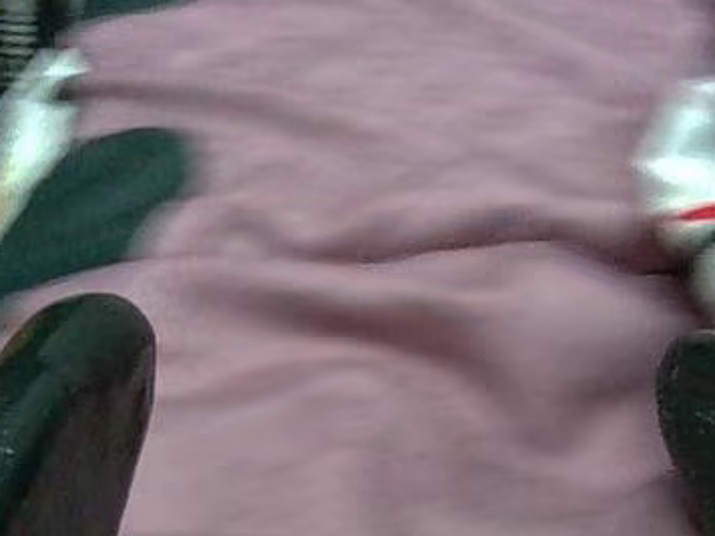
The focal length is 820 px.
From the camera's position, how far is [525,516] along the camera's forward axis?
0.431 ft

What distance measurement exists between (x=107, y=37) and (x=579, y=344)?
246 mm

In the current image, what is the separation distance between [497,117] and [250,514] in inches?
5.86

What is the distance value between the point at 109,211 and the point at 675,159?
15.4cm

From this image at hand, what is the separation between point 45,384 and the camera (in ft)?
0.239

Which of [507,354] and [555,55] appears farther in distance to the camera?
[555,55]

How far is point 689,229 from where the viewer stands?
6.46 inches

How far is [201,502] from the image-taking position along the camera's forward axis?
14.7 centimetres

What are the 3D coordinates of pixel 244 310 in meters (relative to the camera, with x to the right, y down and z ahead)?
(-0.027, 0.010, 0.190)

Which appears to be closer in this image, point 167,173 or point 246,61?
point 167,173

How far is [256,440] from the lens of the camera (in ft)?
0.517

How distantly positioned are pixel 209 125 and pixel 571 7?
0.136m

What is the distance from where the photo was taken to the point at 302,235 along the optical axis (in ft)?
0.675

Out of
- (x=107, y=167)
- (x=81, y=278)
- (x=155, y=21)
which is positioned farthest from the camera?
(x=155, y=21)

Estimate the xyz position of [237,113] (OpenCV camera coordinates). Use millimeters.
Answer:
(-39, -50, 266)

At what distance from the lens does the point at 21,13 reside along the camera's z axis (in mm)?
936

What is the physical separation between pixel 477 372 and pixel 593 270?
3.6 centimetres

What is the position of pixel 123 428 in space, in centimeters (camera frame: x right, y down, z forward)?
(-2.6, 1.8, 8.9)

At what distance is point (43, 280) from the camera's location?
8.71 inches

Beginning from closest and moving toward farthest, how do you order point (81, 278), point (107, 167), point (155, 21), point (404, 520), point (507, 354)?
1. point (404, 520)
2. point (507, 354)
3. point (81, 278)
4. point (107, 167)
5. point (155, 21)

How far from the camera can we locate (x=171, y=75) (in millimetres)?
293

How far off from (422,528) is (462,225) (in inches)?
3.39
